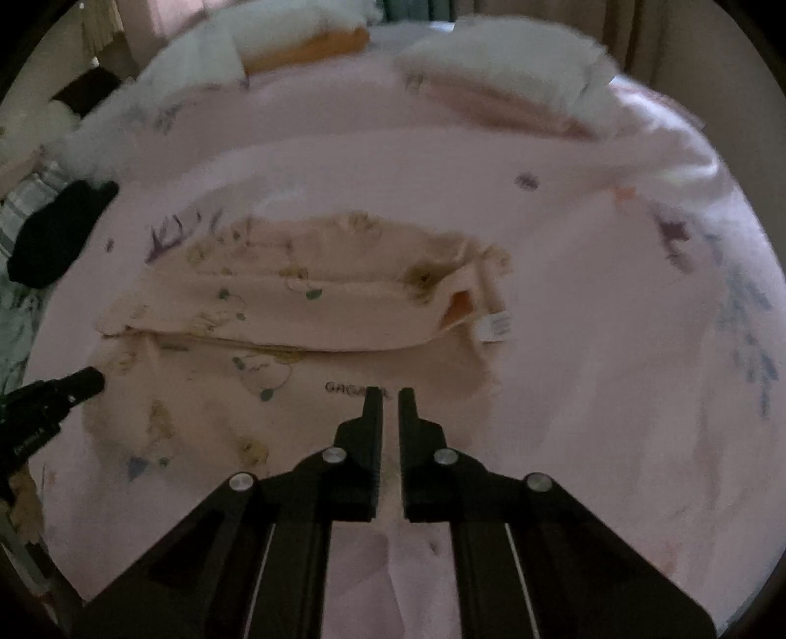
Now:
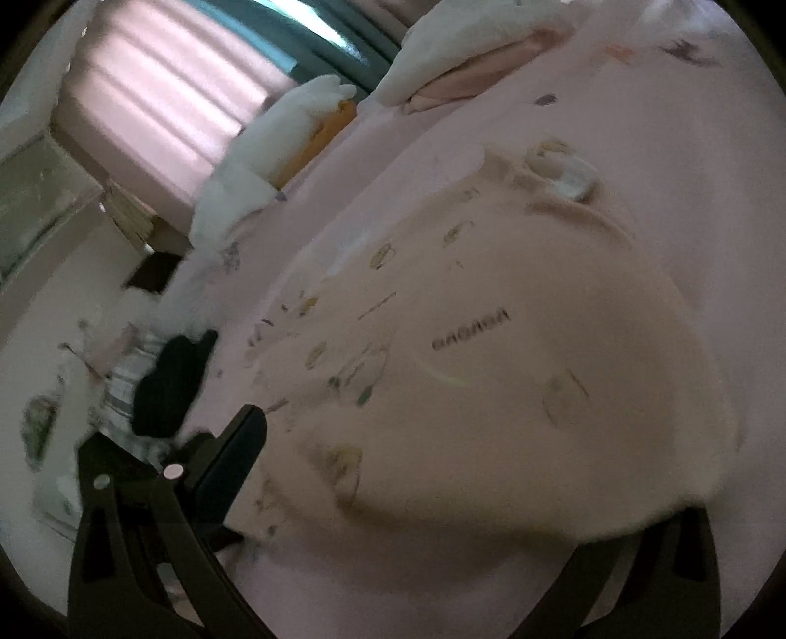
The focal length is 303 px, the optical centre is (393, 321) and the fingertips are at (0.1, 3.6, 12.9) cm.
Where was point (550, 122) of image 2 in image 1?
[514, 210]
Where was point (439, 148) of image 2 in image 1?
[412, 157]
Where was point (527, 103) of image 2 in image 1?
[511, 173]
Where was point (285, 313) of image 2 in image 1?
[198, 224]
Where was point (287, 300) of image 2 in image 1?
[204, 209]
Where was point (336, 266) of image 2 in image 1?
[262, 208]
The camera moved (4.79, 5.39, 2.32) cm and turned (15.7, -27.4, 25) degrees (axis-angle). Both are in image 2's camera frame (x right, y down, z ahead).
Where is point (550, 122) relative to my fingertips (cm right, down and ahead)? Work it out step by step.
Match in image 1: (514, 210)
Lens distortion: too large to triangulate
Depth ≈ 16.3 cm
Right of the camera ≈ 11.5 cm
Down from the camera ≈ -14.5 cm
From the fingertips = (right, down, depth) − fingertips = (11.5, -14.5, 16.3) − (0.1, 3.6, 12.9) = (11.4, -18.1, 3.4) cm
If I closed now, would that point be between the fingertips? no
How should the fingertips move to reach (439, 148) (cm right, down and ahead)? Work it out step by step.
Match in image 1: (412, 157)
Lens distortion: too large to triangulate
Depth ≈ 25.0 cm
Right of the camera ≈ 4.3 cm
Down from the camera ≈ -16.2 cm
From the fingertips = (right, down, depth) − fingertips = (4.3, -16.2, 25.0) − (0.1, 3.6, 12.9) = (4.2, -19.8, 12.1) cm
If I closed now, would that point be between the fingertips? no
